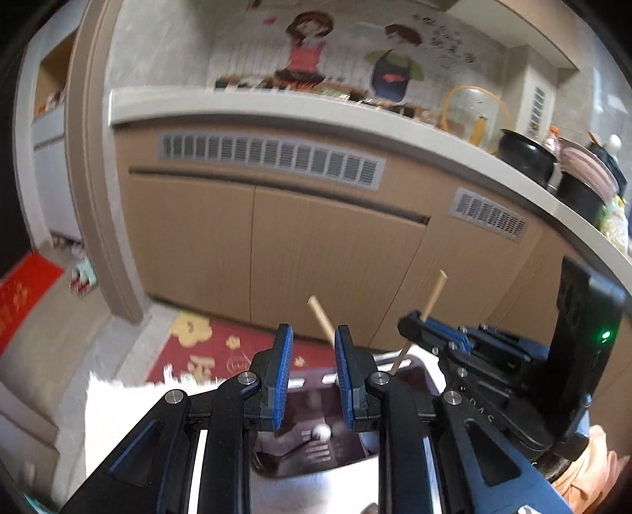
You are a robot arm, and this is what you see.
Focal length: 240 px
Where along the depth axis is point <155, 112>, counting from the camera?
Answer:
approx. 43.0 cm
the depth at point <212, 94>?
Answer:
approx. 40.9 cm
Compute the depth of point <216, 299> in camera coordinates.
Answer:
approx. 83.1 cm
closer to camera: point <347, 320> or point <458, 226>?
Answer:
point <458, 226>
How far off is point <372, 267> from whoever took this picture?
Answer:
approx. 67.0 cm
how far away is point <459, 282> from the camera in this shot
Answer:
approx. 66.3 cm
